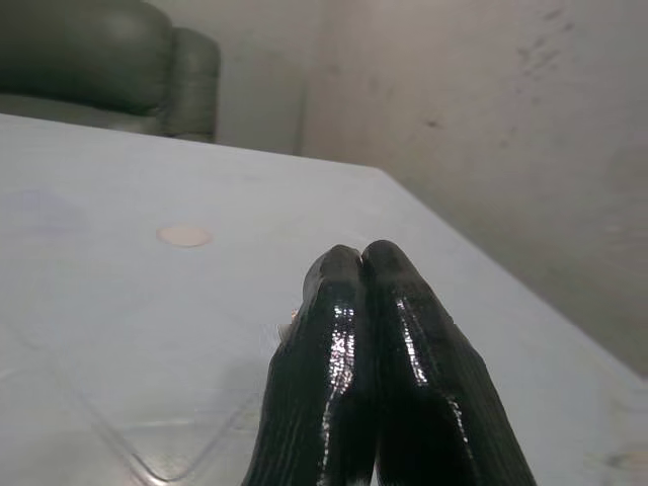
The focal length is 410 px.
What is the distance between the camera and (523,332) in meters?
0.372

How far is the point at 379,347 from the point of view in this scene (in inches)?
2.66

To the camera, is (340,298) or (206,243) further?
(206,243)

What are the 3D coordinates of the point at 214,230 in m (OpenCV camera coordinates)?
(-0.116, -0.010, 0.437)

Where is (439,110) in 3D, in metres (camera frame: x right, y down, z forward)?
(0.251, -0.276, 0.878)

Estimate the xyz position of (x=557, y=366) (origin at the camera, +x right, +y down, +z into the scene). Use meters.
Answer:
(0.189, 0.102, 0.330)

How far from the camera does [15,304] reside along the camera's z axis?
272 millimetres

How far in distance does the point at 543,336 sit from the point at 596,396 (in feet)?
0.251

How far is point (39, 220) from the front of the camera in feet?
1.249

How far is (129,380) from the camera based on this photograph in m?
0.234

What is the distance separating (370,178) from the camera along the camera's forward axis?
80.8 cm

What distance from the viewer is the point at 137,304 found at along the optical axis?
0.980ft

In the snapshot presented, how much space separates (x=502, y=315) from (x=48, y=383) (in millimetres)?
366

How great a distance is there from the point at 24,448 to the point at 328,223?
15.08 inches

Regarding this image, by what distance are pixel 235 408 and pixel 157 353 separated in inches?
2.55

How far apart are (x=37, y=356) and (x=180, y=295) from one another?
0.337ft

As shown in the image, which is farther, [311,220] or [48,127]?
[48,127]

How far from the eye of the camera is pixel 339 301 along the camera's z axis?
0.070 metres

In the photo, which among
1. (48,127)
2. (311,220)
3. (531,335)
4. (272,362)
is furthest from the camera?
(48,127)

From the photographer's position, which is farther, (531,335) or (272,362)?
(531,335)

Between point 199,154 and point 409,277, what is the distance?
2.749 ft

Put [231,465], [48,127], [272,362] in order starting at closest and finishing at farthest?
[272,362], [231,465], [48,127]

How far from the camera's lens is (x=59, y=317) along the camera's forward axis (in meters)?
0.268
